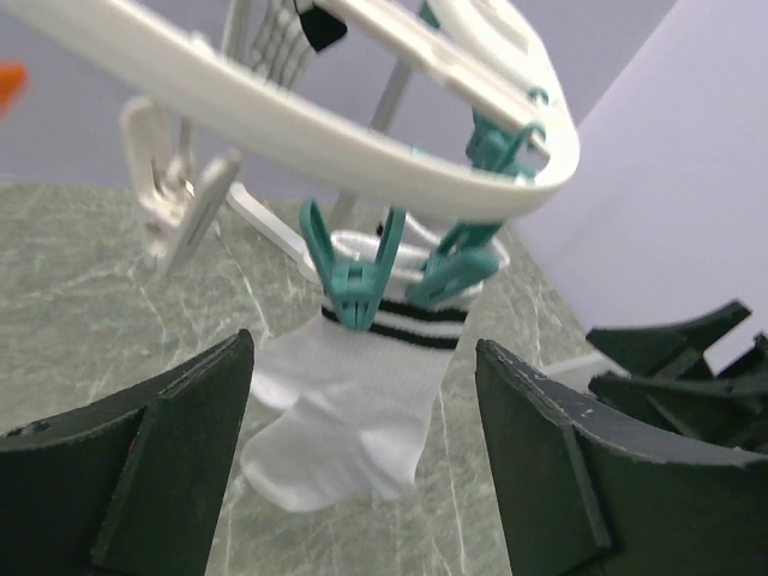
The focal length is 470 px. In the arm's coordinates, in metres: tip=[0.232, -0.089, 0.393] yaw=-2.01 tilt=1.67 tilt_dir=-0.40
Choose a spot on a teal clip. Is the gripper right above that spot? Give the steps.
Teal clip: at (352, 276)
Spot straight below the gripper: below the image
Offset right in the image ≈ -0.003 m
Offset up in the image ≈ 0.040 m
Image right, in the arm's axes = (cos(yaw), sin(yaw)) = (cos(-2.01), sin(-2.01)) = (-0.425, -0.905)
Image up, in the arm's axes = (-sin(yaw), cos(yaw)) = (0.905, -0.425)
Move = offset right * image right + offset up * image up = -0.003 * (-0.425, -0.905) + 0.040 * (0.905, -0.425) = (0.037, -0.014) m
New position = tip + move = (0.232, -0.089) + (0.037, -0.014) = (0.269, -0.103) m
Length of the move = sqrt(0.037^2 + (-0.014)^2) = 0.040 m
Lined up (within 0.02 m)? 0.040 >= 0.02, so no
